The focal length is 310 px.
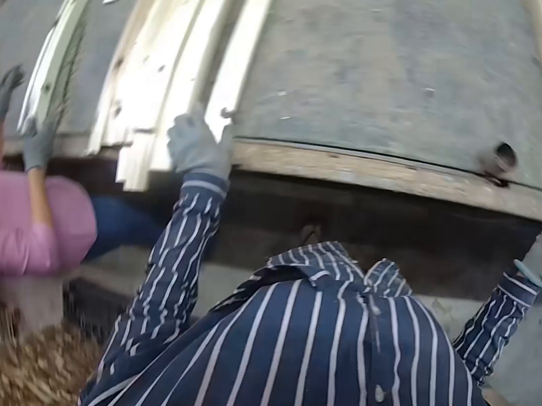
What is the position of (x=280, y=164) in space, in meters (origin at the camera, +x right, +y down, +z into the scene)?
(0.017, -0.071, 0.559)

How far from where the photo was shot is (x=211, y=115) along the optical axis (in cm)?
54.7

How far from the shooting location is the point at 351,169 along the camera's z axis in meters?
0.531

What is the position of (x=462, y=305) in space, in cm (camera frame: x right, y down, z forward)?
(88.3, 46.7, 115.7)

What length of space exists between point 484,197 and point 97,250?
1.201 meters

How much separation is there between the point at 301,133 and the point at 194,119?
0.661 ft

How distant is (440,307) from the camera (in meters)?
1.179

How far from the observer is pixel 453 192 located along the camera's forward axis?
0.498 m

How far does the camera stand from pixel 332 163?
1.767ft

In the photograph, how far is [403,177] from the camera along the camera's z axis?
0.515 m

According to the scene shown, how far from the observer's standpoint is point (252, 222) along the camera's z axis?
4.544 feet

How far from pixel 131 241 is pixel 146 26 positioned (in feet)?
2.502

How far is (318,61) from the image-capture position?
1.808 feet

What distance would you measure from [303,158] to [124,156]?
359 millimetres

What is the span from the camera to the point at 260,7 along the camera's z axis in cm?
56.0

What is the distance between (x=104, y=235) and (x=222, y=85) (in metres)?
0.758

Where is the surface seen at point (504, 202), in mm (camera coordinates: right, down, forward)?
(463, -11, 478)
